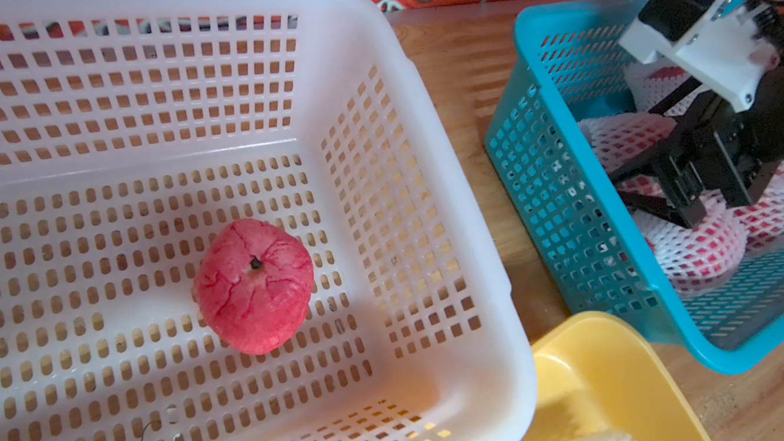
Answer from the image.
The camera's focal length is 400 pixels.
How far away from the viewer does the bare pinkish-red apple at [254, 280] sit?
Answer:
20.5 centimeters from the camera.
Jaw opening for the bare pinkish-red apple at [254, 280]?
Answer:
I'd estimate 6.2 centimeters.
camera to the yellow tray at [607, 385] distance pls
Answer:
Depth: 30.2 centimeters.
